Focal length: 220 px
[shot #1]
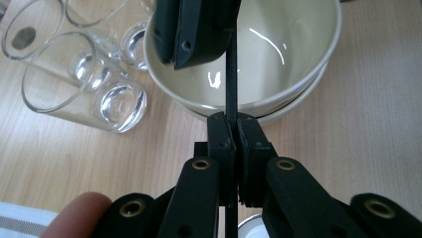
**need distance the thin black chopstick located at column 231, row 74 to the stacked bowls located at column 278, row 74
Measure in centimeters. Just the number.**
10.5

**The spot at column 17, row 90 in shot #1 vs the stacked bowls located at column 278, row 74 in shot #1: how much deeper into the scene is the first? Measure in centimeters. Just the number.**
13.4

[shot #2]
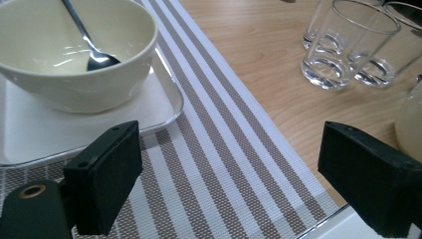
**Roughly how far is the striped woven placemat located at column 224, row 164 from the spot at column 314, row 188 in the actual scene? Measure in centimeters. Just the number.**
8.1

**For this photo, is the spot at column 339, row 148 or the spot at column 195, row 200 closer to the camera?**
spot at column 339, row 148

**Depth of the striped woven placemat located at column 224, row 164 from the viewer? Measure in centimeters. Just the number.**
18.6

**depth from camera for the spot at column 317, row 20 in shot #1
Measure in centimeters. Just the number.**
14.0

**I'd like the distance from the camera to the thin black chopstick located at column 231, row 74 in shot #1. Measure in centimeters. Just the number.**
8.6

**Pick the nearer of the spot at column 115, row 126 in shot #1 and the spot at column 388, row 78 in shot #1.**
spot at column 388, row 78 in shot #1

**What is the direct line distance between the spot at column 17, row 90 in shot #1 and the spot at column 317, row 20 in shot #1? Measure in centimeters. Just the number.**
39.2

